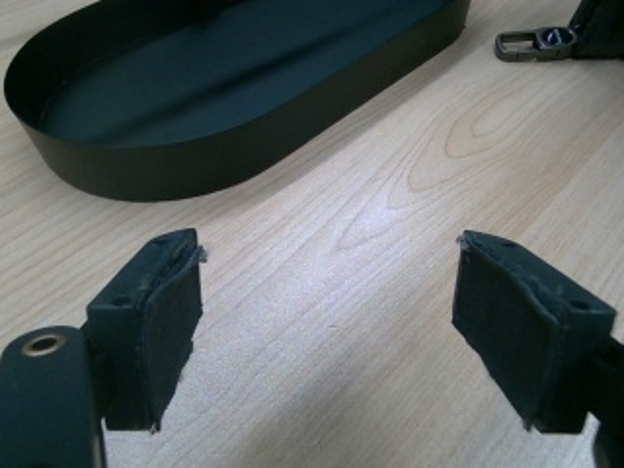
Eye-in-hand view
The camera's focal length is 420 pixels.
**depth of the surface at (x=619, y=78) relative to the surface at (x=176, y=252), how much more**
about 15.2 centimetres

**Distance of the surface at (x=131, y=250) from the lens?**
about 16.5 centimetres

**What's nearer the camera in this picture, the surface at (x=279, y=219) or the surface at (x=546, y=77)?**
the surface at (x=279, y=219)

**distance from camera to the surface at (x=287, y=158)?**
about 19.9 centimetres

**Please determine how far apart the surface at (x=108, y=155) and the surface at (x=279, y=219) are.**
about 7.3 centimetres

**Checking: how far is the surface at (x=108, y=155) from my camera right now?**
about 16.1 centimetres

